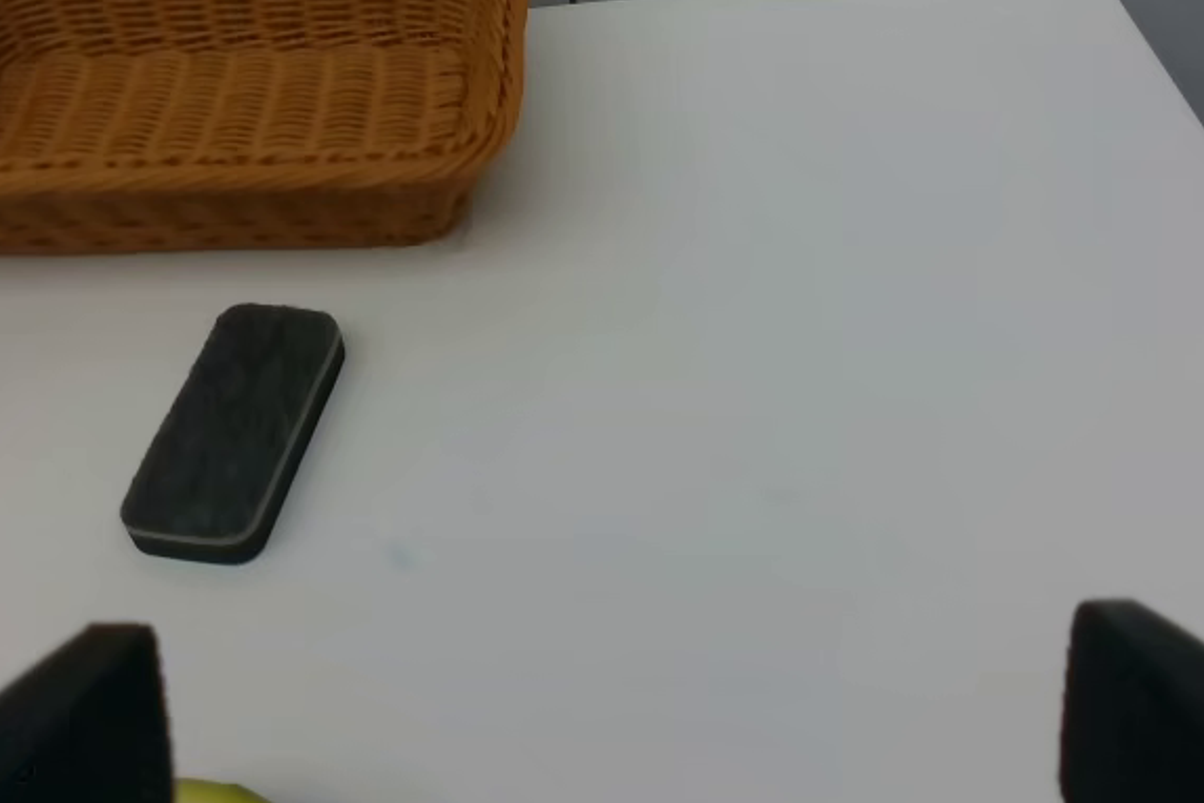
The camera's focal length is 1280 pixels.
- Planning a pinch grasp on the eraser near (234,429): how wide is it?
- Maybe 5.3 centimetres.
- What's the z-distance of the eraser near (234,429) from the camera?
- Approximately 47.1 centimetres.
